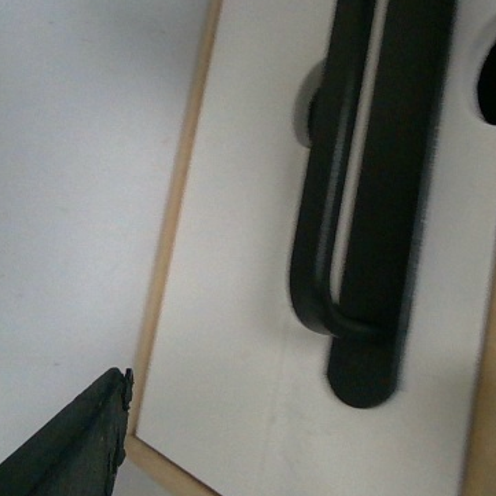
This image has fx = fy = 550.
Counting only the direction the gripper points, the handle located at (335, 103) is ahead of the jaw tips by 9.1 centimetres.
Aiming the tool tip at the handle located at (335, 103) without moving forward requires 0.7 centimetres to the right and 2.4 centimetres up.
